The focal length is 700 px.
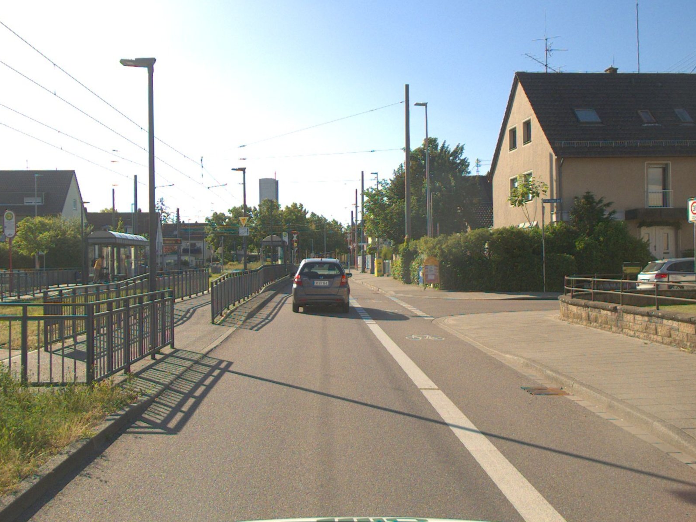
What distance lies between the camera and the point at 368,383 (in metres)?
8.91

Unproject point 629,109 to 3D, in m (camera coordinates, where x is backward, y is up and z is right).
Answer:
(-35.36, 7.20, 14.09)

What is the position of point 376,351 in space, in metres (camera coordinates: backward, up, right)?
(-11.94, -1.46, 0.49)

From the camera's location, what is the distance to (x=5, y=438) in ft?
17.3

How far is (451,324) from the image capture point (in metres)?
16.6

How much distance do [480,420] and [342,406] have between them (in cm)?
146

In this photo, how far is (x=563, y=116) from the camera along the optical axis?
34690mm

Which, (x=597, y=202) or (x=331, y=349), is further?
(x=597, y=202)

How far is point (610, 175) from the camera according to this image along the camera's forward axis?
33.2 metres

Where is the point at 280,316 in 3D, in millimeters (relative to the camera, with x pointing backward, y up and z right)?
(-19013, -1425, -1818)

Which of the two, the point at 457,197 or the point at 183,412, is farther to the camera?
the point at 457,197

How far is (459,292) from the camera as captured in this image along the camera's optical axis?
1188 inches

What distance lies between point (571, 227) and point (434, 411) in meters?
26.0

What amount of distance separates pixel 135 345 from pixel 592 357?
21.2 ft

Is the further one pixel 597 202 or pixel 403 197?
pixel 403 197

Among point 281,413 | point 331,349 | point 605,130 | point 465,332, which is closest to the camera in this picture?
point 281,413

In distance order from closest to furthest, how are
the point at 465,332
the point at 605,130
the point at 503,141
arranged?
the point at 465,332, the point at 605,130, the point at 503,141

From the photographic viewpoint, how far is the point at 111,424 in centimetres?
613

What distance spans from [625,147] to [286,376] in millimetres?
28327

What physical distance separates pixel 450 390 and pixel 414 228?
130 ft

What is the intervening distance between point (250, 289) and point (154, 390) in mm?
17198

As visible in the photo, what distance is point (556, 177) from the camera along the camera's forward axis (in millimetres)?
32919

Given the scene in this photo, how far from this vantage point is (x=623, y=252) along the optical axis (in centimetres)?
3104
